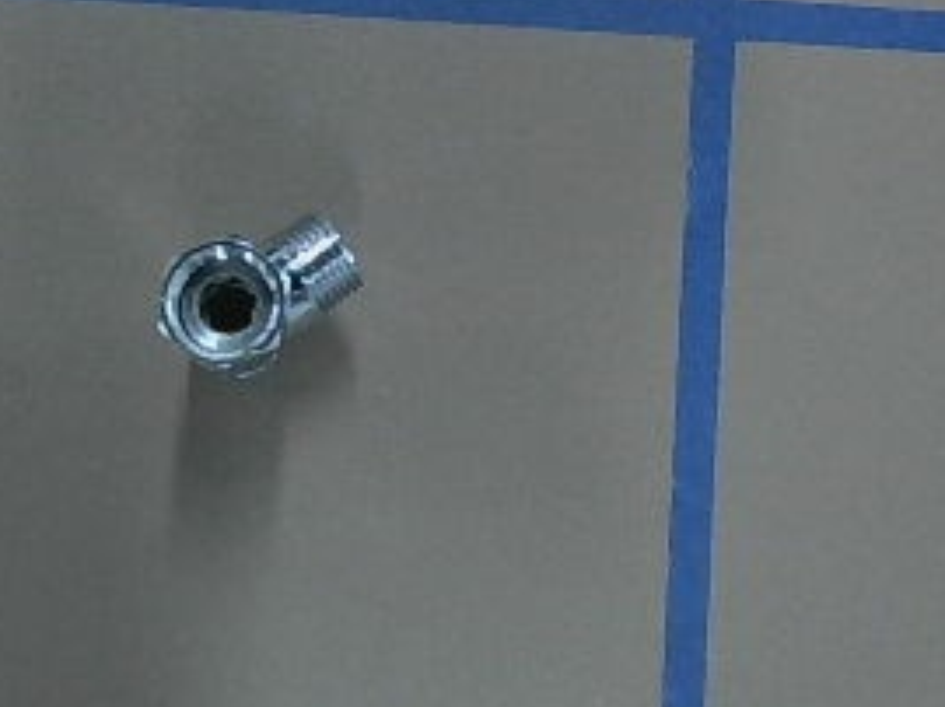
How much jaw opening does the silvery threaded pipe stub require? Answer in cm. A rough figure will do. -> 2 cm.
